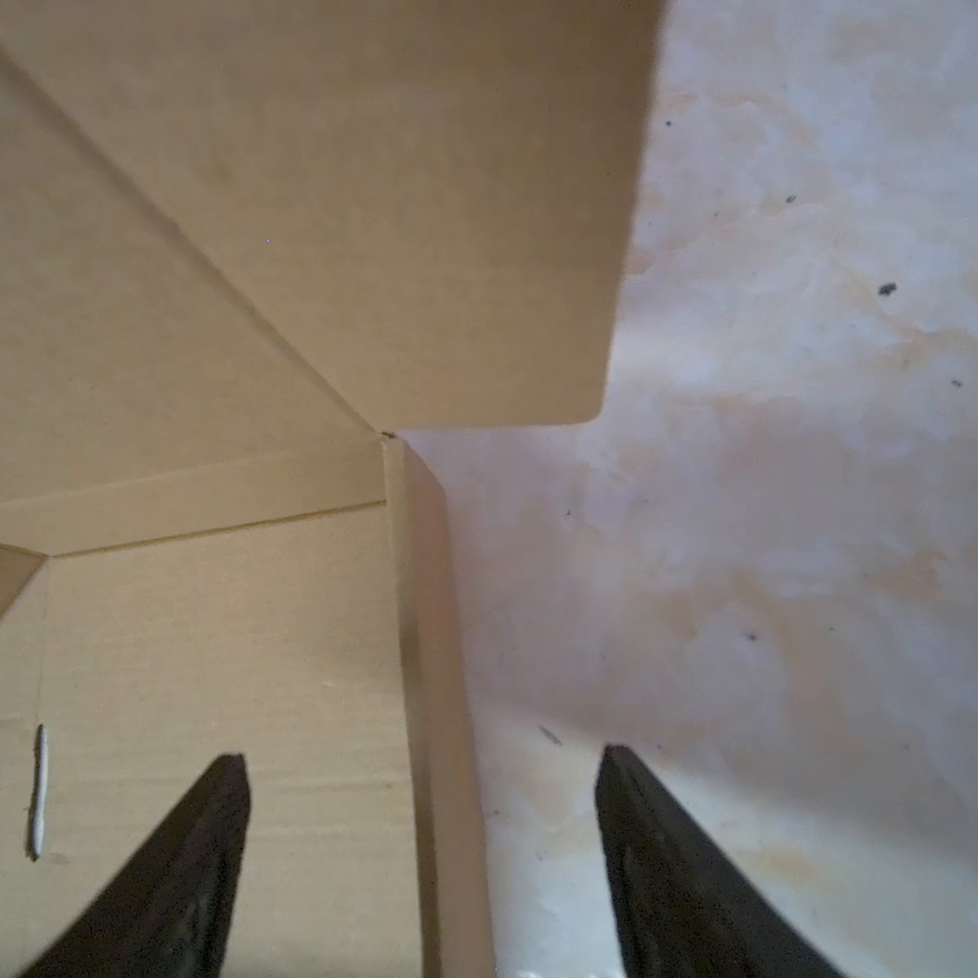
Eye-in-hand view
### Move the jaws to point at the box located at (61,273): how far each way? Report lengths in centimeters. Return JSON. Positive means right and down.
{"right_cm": -3.6, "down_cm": -8.0}

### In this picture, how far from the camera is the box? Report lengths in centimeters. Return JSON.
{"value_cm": 5.7}

